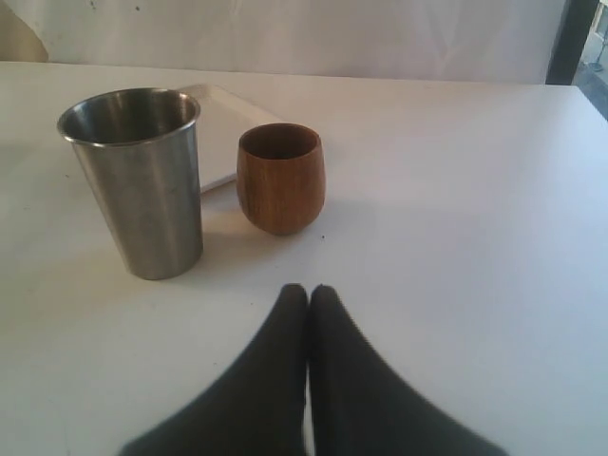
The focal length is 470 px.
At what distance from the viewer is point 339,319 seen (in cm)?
9.8

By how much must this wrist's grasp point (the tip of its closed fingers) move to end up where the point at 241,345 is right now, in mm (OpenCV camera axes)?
(-41, 55, 183)

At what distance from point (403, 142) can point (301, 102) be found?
0.167 m

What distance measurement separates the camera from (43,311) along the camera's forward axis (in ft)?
1.084

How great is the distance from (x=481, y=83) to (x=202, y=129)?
40.3cm

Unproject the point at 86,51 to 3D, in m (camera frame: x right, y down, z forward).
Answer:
(-0.337, -0.243, 0.738)

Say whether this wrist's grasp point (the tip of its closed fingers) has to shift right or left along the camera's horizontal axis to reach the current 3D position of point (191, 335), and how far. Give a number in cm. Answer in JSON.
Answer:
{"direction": "left", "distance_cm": 7.5}

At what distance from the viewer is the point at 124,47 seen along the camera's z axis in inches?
28.56

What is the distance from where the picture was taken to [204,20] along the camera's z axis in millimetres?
683

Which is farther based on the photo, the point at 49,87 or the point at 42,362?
the point at 49,87

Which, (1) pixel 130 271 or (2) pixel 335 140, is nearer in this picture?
(1) pixel 130 271

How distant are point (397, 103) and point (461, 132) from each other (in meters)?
0.108

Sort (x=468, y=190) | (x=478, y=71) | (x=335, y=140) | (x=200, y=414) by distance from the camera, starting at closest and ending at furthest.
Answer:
(x=200, y=414)
(x=468, y=190)
(x=335, y=140)
(x=478, y=71)

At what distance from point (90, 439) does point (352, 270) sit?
201 mm

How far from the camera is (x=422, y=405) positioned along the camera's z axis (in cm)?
7.0

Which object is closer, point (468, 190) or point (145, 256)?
point (145, 256)

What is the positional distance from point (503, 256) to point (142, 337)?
0.275 m

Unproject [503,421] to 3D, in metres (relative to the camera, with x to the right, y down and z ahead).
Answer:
(0.110, 0.117, 0.259)

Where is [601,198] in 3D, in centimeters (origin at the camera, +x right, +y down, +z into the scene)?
(27.5, -0.9, 43.6)

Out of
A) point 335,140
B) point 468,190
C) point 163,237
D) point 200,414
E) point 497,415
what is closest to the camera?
point 200,414

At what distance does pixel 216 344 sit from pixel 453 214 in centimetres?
23.6

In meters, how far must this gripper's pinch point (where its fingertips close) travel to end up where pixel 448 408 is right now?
0.185

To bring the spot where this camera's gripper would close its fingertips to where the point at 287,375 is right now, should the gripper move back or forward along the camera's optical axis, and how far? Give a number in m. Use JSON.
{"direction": "back", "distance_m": 0.043}

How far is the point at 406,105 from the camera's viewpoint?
2.031 ft

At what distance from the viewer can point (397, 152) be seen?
1.690 ft

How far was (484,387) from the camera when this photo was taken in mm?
277

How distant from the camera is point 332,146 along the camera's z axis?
528 mm
